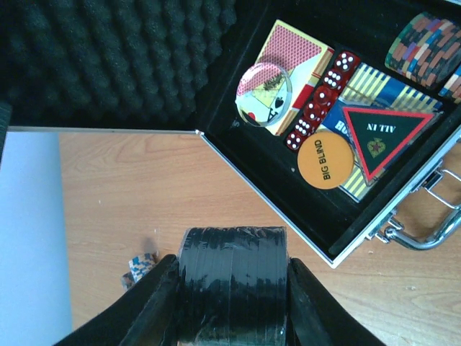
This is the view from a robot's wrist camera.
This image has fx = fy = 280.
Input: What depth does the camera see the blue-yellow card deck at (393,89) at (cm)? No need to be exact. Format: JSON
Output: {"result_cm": 21}
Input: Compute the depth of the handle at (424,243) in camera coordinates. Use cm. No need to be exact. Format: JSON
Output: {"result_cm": 21}
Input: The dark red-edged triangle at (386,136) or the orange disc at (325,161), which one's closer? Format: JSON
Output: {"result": "dark red-edged triangle"}
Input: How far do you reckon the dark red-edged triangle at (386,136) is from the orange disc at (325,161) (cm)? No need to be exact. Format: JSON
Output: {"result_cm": 5}
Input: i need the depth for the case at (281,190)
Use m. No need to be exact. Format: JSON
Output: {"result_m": 0.29}
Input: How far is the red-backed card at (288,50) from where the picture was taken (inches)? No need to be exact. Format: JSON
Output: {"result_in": 10}
